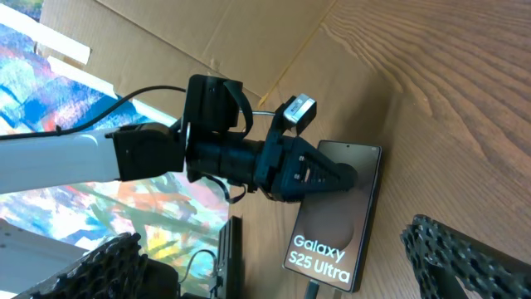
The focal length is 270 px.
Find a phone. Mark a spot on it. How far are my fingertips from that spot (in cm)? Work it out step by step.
Where the fingertips would meet: pixel (262, 247), depth ≈ 9.5 cm
Phone: pixel (327, 249), depth ≈ 29.5 cm
Forward = object depth - fingertip depth = 29.5 - 9.5 = 20.0 cm
Right of the fingertips ≈ 7.1 cm
Down from the fingertips ≈ 7.6 cm
Distance = √(forward² + right² + down²) = √(20.0² + 7.1² + 7.6²) = 22.5 cm
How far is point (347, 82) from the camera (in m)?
0.455
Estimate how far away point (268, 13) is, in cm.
70.6
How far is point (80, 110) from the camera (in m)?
0.850
